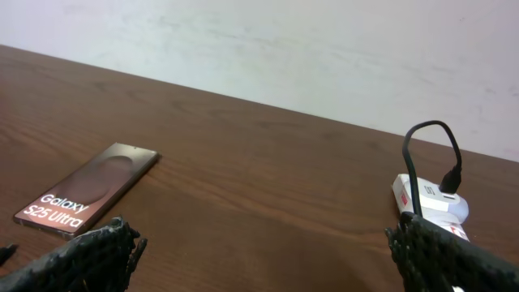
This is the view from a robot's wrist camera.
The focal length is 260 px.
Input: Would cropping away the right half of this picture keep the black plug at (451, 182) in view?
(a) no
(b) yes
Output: a
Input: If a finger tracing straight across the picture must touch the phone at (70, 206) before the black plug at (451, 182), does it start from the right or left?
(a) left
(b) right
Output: a
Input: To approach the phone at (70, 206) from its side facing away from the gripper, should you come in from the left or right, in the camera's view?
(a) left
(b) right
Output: a
